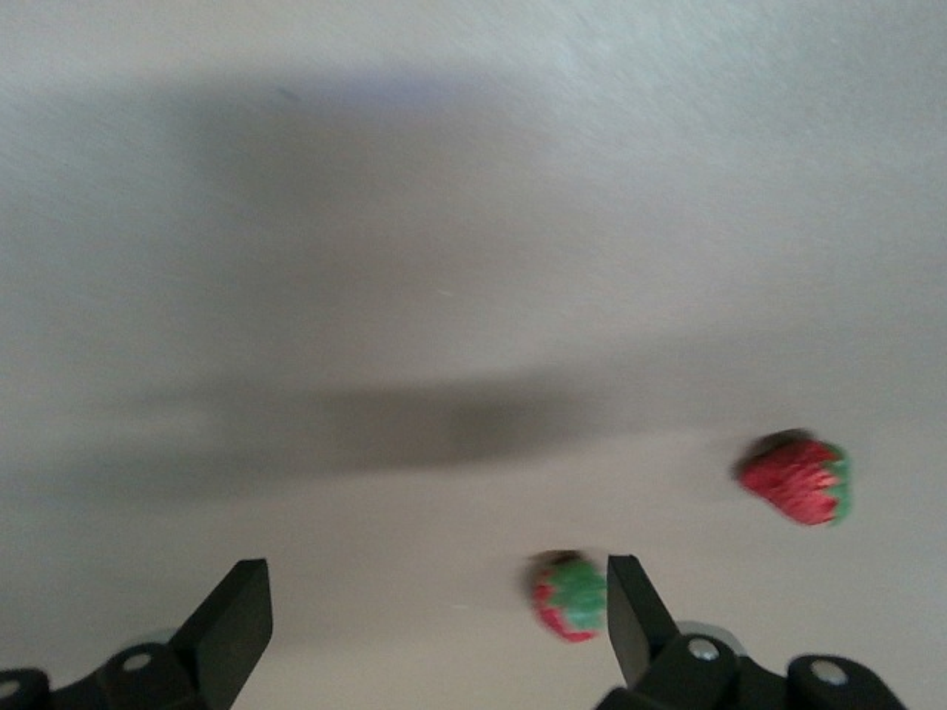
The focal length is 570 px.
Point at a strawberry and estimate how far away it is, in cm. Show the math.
Position in the image: (570, 585)
Opposite edges: (568, 552), (568, 641)
Span in the image = 641 − 552 = 89 px
True span ≈ 3.4 cm
Distance = focal length × true span ÷ span in the image = 570 × 3.4 ÷ 89 = 21.8 cm
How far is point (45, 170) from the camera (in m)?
0.174
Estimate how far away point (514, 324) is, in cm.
19.9
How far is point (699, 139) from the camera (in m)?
0.175
